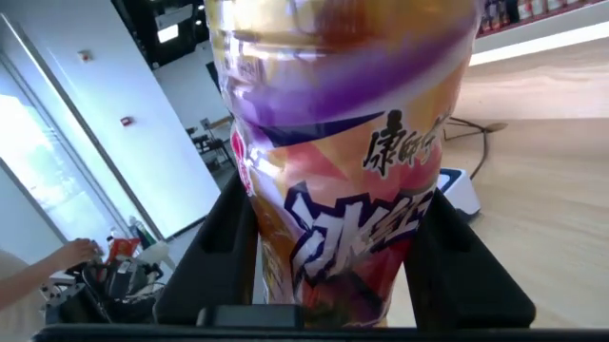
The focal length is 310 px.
Operator: The bottle @ 347,153: less than 6.2 inches from camera?
Robot: Yes
Operator: The spot at 419,146: less than 6 inches from camera?
Robot: Yes
Operator: The spot at 559,116: less than 40 inches from camera?
Robot: Yes
Operator: The spot at 264,176: less than 7 inches from camera?
Robot: Yes
Operator: The spot at 528,276: less than 9 inches from camera?
Robot: No
Operator: The spot at 349,48: less than 3 inches from camera?
Robot: Yes
